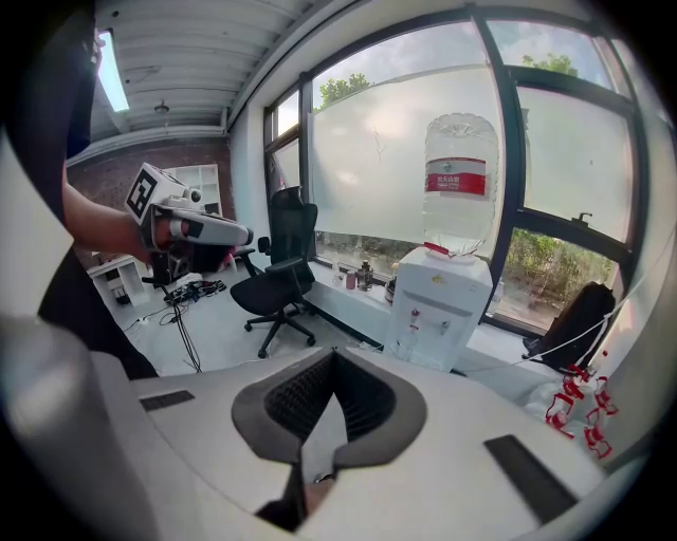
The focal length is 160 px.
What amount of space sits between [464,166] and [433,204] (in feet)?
0.50

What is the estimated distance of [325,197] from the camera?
1.54m

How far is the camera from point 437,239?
480 millimetres

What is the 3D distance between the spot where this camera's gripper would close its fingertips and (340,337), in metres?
1.27

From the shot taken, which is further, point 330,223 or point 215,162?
point 215,162

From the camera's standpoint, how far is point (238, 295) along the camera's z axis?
100.8 cm

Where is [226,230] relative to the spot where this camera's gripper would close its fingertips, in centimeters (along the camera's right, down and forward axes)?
(-13.2, -9.6, 6.4)

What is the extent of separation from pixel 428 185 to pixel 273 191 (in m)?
2.28

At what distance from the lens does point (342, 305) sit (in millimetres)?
1254

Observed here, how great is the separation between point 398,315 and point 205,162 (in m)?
3.56

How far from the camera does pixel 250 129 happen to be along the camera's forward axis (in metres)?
1.67

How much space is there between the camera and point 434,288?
0.46 m

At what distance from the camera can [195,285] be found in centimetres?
179.6

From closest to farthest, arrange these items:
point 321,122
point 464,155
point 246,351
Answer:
1. point 464,155
2. point 246,351
3. point 321,122

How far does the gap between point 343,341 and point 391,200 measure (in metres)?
1.17

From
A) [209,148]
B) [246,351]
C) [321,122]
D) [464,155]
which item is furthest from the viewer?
[209,148]

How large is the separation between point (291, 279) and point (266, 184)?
193.1 centimetres

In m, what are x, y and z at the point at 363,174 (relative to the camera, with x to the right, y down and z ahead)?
(0.197, -0.747, 1.196)

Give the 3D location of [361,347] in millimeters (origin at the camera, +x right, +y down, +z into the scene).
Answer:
(168, 628, 1141)

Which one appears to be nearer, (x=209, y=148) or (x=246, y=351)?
(x=246, y=351)

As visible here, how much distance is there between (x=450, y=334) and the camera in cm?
46.8

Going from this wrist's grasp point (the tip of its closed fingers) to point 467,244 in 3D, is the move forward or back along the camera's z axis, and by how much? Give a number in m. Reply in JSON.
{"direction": "forward", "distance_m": 0.309}

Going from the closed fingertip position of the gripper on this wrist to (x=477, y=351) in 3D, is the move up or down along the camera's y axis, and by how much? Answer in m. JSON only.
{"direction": "down", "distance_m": 0.395}

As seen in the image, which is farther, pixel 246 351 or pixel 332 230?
pixel 332 230

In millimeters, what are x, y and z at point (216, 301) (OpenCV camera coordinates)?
(-1508, 442, 1644)

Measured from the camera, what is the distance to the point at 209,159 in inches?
80.28

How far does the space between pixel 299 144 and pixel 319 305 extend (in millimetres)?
1688
